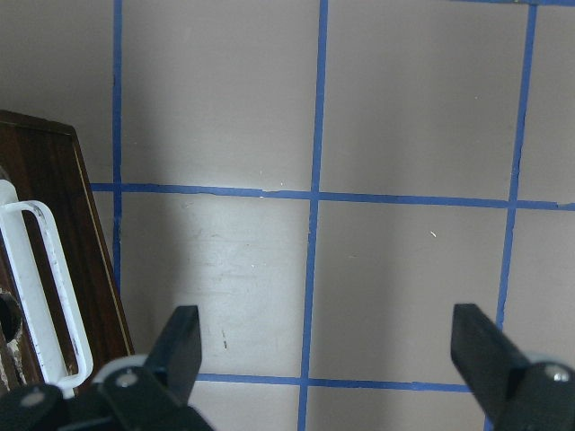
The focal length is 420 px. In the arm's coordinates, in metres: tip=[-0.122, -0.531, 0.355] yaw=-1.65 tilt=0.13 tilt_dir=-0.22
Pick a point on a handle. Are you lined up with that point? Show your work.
Handle: pixel (67, 291)
Where the gripper would land: (306, 223)
Gap right in the image ≈ -0.202 m
Gap up in the image ≈ -0.038 m
Image right, in the arm's axes = (cos(yaw), sin(yaw)) = (cos(-1.65), sin(-1.65)) = (-0.079, -0.997)
Image up, in the arm's axes = (-sin(yaw), cos(yaw)) = (0.997, -0.079)
Move = gap right × image right + gap up × image up = -0.202 × (-0.079, -0.997) + (-0.038) × (0.997, -0.079) = (-0.022, 0.204) m
Target = tip + move = (-0.122, -0.531) + (-0.022, 0.204) = (-0.144, -0.327) m
Distance to move = √((-0.022)² + 0.204²) = 0.205 m
Lined up (within 0.02 m)? 0.205 ≥ 0.02, so no
